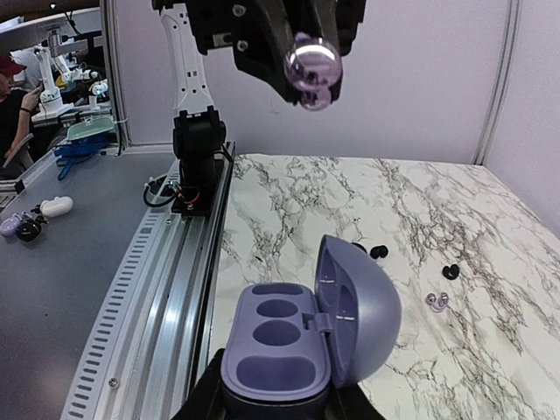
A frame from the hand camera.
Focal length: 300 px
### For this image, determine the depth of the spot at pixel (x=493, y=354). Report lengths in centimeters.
I'd estimate 27.0 cm.

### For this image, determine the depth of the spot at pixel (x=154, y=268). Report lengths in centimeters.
I'd estimate 38.9 cm.

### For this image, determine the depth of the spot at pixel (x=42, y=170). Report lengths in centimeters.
I'd estimate 62.3 cm.

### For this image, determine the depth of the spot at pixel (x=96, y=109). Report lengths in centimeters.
I'd estimate 100.1 cm.

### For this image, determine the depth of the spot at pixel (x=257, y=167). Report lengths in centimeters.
I'd estimate 64.0 cm.

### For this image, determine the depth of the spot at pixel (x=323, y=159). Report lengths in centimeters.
I'd estimate 68.9 cm.

